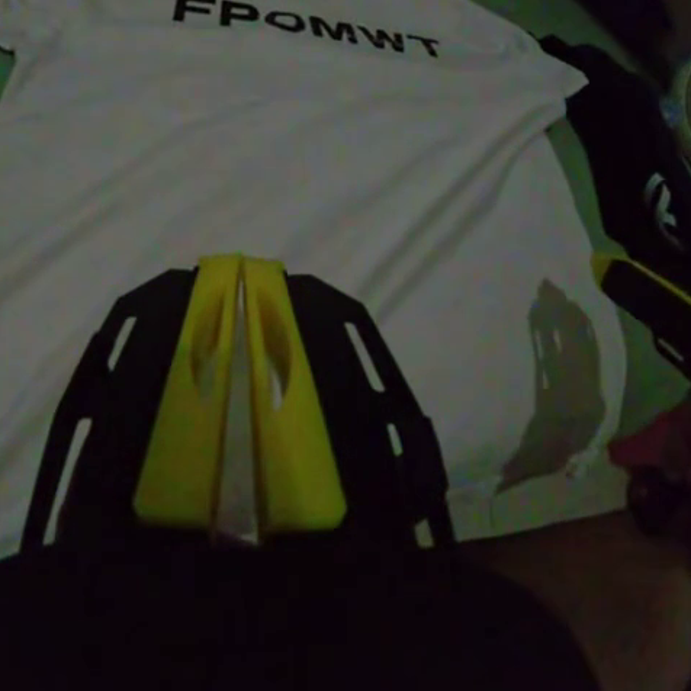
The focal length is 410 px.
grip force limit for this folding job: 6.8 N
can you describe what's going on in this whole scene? a white t-shirt with black lettering is spread out on a greenish surface in dim light. a black and yellow gripper reaches in over it from the bottom, and another black and yellow tool is partly visible at the right edge.
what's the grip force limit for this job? 6.8 N
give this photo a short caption gripper over a white printed t-shirt
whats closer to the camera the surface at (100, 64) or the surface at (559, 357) the surface at (100, 64)
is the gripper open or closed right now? closed, or nearly so
